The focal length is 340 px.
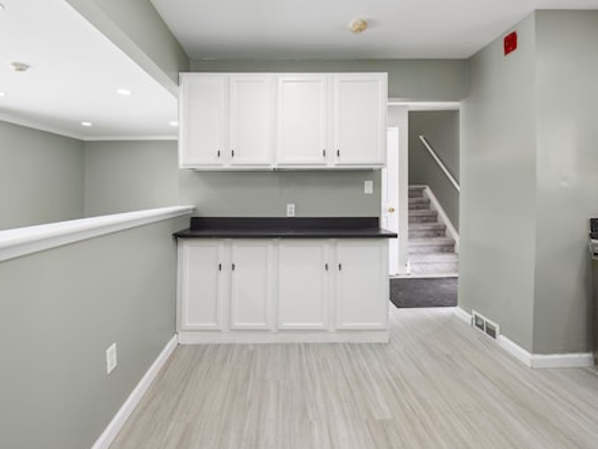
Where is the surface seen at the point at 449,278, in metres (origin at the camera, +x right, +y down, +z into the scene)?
(2.13, 0.75, 4.98)

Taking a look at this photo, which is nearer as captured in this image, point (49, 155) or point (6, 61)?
point (6, 61)

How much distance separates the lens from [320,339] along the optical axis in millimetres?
2856

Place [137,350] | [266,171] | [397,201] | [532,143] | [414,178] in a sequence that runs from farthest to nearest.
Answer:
[414,178] > [397,201] > [266,171] > [532,143] > [137,350]

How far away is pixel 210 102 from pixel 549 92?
252cm

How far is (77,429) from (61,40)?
7.51 feet

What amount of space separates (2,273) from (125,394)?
1164 mm

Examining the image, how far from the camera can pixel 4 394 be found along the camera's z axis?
106 cm

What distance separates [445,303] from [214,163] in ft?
9.74

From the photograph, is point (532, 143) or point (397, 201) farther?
point (397, 201)

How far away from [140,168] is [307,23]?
4868mm

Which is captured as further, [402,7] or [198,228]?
[198,228]

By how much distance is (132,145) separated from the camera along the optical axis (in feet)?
20.2

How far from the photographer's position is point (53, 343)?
129cm

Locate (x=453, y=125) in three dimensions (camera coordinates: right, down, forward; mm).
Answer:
(2844, -1854, 6262)

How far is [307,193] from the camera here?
10.3ft

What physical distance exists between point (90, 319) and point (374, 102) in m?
2.49

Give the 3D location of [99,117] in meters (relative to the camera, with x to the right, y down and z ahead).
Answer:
(-2.81, -1.52, 4.56)

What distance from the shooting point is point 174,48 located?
2588 millimetres

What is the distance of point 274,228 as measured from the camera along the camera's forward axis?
303 centimetres

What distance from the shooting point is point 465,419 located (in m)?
1.96

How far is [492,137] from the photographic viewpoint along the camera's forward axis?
2.88 m

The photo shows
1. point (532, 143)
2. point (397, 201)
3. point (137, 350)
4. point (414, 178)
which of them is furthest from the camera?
point (414, 178)
